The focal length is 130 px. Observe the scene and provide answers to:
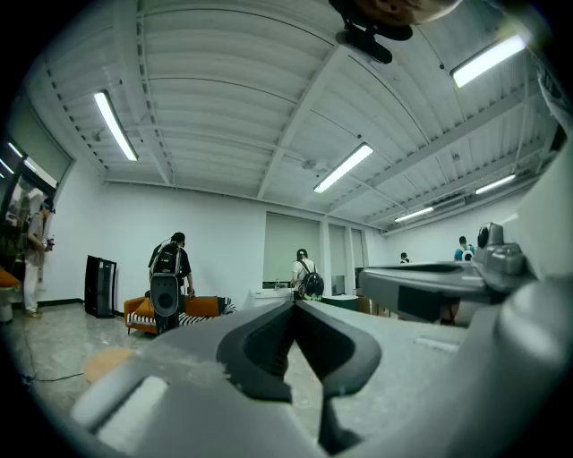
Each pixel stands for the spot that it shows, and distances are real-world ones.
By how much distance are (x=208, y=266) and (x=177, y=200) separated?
1424 millimetres

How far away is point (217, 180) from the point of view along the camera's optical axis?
7.706 ft

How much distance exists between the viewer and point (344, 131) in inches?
55.52

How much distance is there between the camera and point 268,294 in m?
2.219

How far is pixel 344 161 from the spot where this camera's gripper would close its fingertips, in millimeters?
1901

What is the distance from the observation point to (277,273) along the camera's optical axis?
9.143ft

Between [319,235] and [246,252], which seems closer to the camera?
[246,252]

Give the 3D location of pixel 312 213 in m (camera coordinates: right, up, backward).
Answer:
(0.574, 0.534, -3.475)

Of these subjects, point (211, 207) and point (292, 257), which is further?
point (292, 257)

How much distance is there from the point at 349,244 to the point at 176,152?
14.632 ft

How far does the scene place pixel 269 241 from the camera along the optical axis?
9.373 ft

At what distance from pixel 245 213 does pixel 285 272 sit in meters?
1.514

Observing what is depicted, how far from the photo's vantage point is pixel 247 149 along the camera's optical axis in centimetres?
172.9

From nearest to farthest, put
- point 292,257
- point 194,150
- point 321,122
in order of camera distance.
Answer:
point 321,122, point 194,150, point 292,257

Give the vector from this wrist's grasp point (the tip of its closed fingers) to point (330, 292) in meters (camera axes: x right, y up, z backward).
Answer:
(1.007, -1.403, -3.032)

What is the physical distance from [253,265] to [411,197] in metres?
4.044

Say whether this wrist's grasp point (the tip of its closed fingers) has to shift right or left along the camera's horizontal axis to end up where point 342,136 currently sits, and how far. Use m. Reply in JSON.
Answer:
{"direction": "right", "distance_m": 0.678}

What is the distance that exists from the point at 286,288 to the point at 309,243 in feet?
4.014

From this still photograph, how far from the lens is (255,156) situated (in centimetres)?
187.5

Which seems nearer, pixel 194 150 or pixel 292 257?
pixel 194 150

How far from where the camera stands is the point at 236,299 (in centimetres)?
226.0

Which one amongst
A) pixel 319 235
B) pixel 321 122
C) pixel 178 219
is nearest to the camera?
pixel 321 122

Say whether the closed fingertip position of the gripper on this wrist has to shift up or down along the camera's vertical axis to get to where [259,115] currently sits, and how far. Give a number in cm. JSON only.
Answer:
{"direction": "up", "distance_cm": 141.2}

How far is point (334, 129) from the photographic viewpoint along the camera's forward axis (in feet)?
4.559

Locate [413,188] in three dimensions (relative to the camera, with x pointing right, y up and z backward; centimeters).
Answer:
(275.3, 102.1, -231.9)

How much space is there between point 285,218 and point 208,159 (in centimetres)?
199.0

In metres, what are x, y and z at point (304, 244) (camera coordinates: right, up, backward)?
(0.359, -0.266, -3.244)
